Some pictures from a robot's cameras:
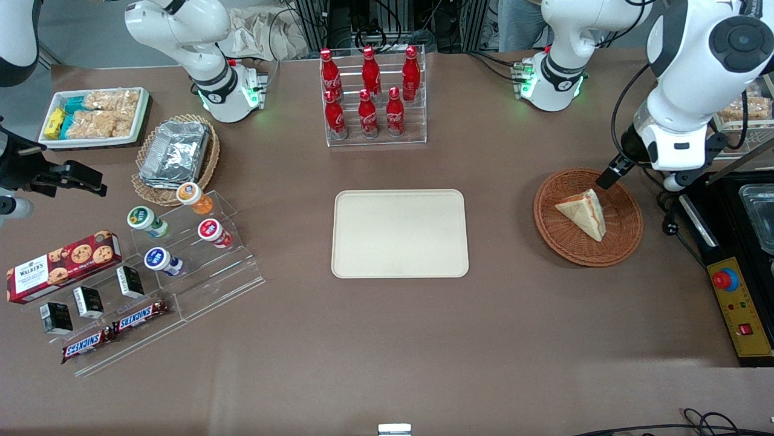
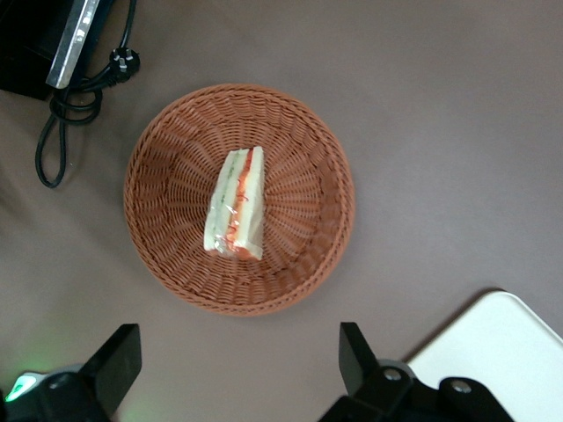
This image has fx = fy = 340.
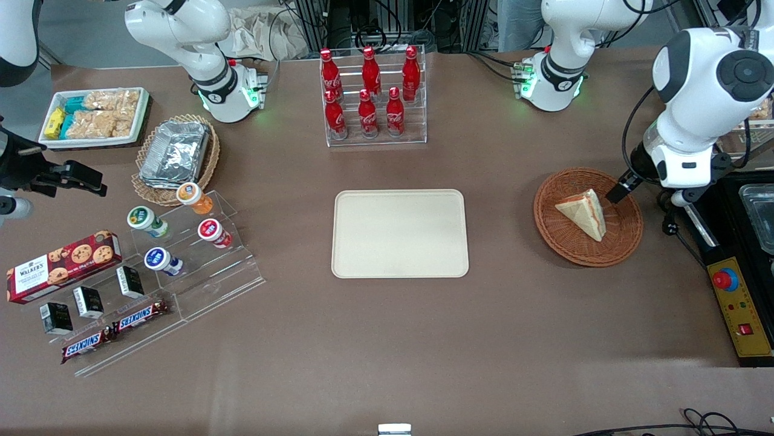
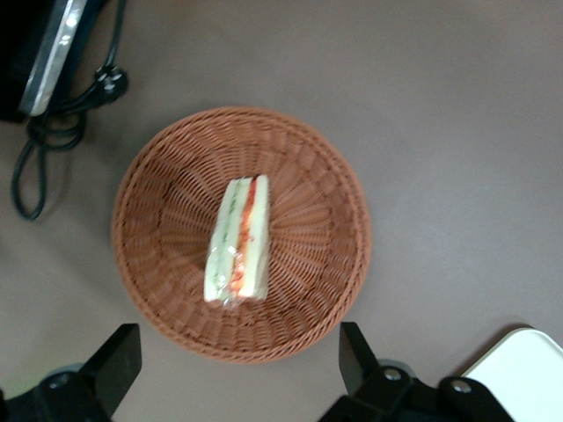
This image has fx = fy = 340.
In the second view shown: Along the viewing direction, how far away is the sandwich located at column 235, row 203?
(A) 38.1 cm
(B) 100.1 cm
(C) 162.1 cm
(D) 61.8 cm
A
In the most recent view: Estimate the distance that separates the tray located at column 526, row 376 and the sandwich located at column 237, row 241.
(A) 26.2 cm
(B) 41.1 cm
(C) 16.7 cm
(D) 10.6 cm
B
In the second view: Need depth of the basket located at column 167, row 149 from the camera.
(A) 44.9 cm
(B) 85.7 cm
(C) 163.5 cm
A
